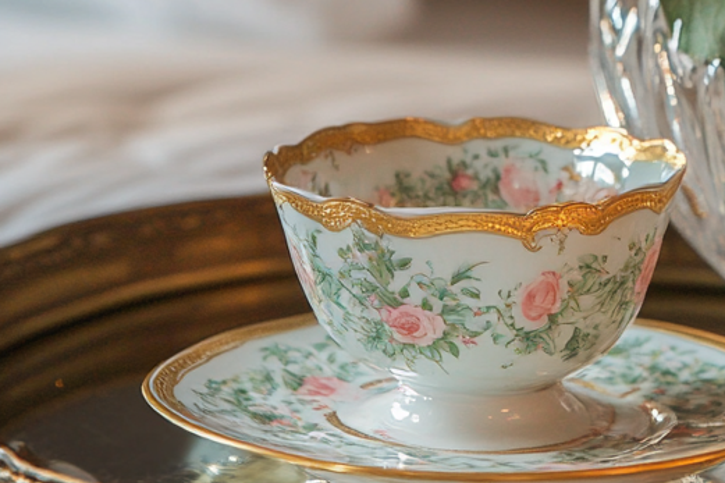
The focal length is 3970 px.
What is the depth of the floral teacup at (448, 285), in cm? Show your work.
Opposite edges: (265, 171), (684, 171)
True size ≈ 9.2 cm
Size in pixels = 684 - 265 = 419 px
Depth = focal length × true size / size in pixels = 3970 × 9.2 / 419 = 87.2 cm
